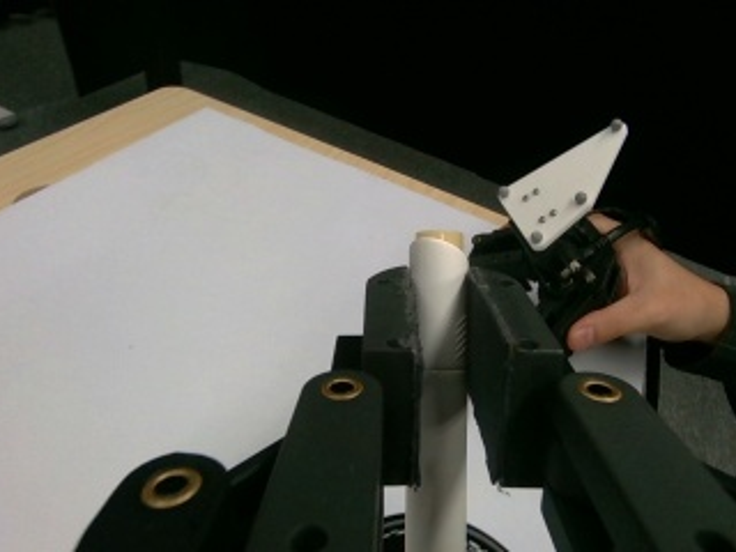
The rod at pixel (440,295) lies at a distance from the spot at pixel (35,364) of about 12.1 inches.
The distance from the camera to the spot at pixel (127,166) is 18.5 inches.
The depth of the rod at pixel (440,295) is 4.3 inches.
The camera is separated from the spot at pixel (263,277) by 15.5 inches.
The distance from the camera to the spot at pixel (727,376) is 13.0 inches.
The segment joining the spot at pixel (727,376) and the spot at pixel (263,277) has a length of 13.5 inches.
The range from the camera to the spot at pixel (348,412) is 2.6 inches.
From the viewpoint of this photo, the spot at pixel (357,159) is 21.5 inches away.
